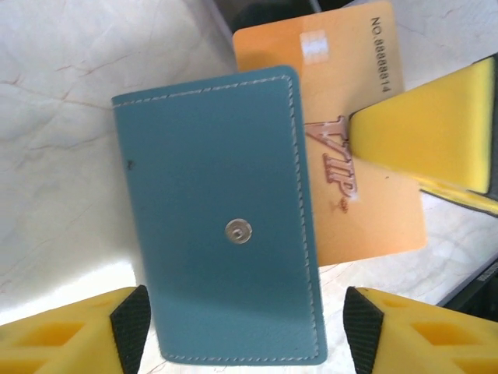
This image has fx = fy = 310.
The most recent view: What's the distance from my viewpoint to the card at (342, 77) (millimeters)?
About 102 mm
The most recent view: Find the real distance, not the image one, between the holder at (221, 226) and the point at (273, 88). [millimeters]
About 43 mm
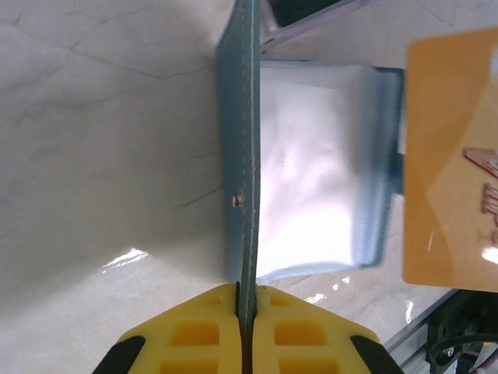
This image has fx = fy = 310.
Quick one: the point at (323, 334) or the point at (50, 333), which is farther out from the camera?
The point at (50, 333)
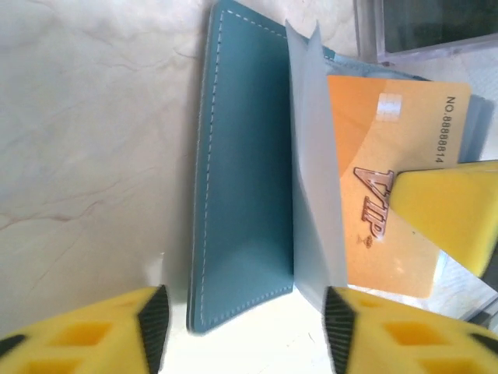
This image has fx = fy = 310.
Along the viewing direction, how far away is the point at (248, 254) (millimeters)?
About 113 mm
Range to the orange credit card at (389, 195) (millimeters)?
About 123 mm
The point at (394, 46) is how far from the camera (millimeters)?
About 129 mm
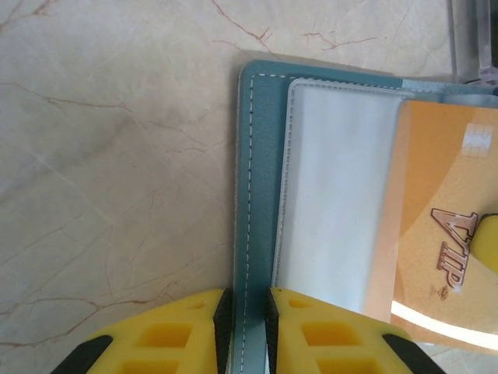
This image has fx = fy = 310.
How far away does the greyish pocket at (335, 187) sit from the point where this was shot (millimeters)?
About 96 mm
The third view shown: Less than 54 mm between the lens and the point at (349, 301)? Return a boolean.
False
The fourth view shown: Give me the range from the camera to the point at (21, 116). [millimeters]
About 62 mm
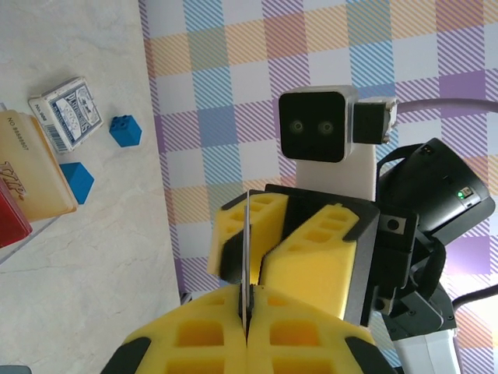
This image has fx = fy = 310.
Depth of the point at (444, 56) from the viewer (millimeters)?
About 640 mm
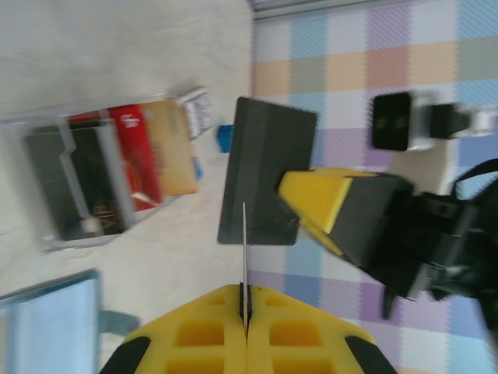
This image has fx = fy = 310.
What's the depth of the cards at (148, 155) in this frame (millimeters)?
About 260 mm
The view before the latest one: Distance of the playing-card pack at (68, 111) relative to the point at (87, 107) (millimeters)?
About 38 mm
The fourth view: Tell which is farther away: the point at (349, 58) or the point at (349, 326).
The point at (349, 58)
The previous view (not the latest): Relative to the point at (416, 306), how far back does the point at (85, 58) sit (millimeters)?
About 184 mm
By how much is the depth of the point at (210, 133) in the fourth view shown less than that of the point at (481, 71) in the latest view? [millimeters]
544 mm
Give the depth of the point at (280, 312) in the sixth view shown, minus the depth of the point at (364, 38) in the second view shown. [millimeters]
-93 mm
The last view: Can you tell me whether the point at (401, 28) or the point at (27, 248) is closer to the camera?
The point at (27, 248)
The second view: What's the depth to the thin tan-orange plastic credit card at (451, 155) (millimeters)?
About 98 mm
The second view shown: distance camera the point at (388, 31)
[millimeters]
About 175 mm
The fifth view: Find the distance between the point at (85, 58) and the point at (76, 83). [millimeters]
About 77 mm
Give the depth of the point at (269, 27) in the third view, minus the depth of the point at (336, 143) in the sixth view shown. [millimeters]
-618 mm
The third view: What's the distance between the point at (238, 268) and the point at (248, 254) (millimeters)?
About 6 mm
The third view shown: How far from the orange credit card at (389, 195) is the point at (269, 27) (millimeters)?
About 79 mm
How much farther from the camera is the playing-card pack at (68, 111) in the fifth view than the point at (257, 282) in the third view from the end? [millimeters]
266 mm
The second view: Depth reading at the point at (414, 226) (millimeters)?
About 108 mm
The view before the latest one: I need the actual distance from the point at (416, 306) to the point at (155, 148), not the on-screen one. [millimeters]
About 548 mm
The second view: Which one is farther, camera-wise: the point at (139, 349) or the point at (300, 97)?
The point at (300, 97)
